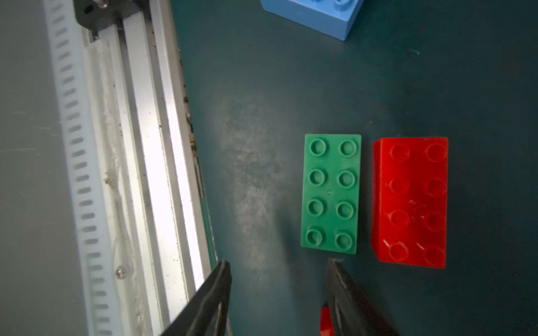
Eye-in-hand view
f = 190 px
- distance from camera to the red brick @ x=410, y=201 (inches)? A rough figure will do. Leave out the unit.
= 4
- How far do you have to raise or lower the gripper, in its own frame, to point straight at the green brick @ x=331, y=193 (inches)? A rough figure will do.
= 1 up
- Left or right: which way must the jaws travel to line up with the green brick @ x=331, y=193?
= right
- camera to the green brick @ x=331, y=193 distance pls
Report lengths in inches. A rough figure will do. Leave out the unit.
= 4
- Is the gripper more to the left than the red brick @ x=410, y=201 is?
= yes
